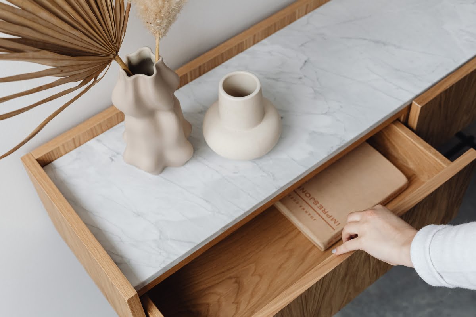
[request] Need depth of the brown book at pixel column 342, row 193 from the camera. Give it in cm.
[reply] It's roughly 132.5 centimetres from the lens.
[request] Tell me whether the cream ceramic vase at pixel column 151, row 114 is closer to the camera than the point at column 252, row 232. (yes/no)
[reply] yes
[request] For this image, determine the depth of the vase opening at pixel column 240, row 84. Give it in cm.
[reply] Close to 119.1 centimetres.
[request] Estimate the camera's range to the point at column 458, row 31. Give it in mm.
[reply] Estimated at 1393 millimetres.
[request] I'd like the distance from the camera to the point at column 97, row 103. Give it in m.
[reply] Close to 1.305 metres.
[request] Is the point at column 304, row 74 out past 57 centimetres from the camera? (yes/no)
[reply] yes
